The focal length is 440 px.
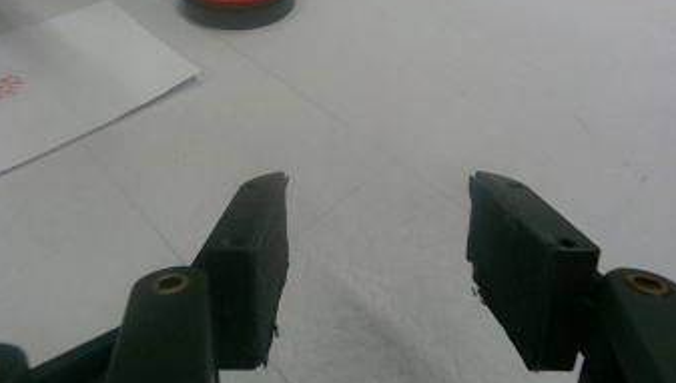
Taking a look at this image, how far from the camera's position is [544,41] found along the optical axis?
25.0 cm

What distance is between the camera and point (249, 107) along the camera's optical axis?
204mm

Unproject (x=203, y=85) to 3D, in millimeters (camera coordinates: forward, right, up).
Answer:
(213, -66, 52)

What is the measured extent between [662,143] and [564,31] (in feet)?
0.313

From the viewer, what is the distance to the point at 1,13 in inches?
9.68

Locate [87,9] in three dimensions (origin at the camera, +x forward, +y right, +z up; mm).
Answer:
(252, -147, 107)

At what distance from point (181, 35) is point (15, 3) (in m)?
0.108

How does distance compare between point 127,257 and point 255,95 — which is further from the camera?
point 255,95

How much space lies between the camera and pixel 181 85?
212 millimetres

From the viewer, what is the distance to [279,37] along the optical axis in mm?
241

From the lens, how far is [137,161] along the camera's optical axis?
0.591 ft

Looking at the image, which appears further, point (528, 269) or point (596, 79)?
point (596, 79)

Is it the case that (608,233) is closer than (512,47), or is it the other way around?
(608,233)

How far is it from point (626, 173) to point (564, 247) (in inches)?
5.87

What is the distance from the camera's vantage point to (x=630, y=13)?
0.274m

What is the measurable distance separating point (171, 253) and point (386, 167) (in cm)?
9.0

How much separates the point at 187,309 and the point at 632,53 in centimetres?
28.2

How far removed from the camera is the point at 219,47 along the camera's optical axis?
0.233 m

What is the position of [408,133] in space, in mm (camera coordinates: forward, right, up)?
(197, 32, 26)

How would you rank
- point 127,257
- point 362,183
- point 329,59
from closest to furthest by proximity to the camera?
point 127,257
point 362,183
point 329,59

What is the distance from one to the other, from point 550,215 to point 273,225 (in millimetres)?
51

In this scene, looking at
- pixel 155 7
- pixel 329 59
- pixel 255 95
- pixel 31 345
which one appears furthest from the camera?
pixel 155 7

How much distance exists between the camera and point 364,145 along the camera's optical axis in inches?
7.52
